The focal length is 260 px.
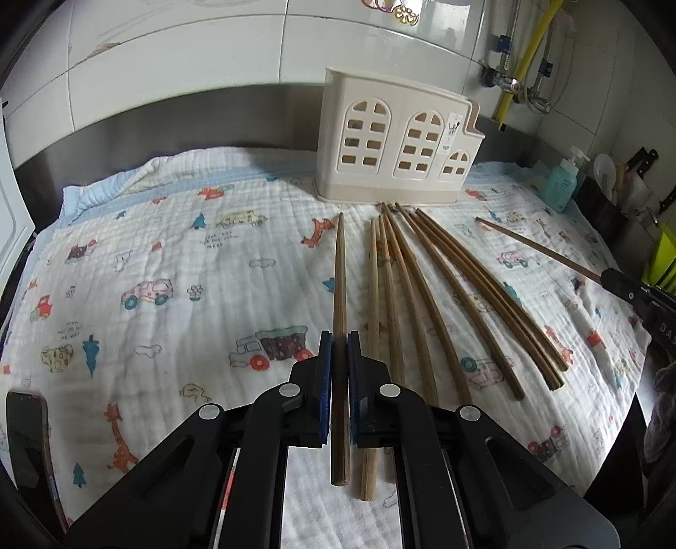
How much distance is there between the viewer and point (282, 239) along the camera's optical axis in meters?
0.228

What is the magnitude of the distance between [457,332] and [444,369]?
0.116ft

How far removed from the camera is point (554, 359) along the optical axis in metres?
0.174

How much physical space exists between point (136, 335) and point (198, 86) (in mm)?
314

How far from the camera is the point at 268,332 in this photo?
0.542ft

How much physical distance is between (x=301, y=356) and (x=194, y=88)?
35.5cm

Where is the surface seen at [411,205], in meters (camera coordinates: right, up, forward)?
(0.085, 0.082, 0.299)

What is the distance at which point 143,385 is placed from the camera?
0.120 m

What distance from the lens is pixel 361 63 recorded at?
29.2cm

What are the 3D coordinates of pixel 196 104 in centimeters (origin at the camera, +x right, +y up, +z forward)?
(-18.4, 21.4, 24.1)

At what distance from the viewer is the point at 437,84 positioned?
0.344m

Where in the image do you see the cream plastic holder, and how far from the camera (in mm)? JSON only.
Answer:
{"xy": [397, 144], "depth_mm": 236}

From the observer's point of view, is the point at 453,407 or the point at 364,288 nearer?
the point at 453,407

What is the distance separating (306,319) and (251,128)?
0.900ft

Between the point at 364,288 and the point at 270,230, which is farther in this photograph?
the point at 270,230

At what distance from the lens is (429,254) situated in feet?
0.792

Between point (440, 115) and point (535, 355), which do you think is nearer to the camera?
point (535, 355)

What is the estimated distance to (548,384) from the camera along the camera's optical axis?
0.155m
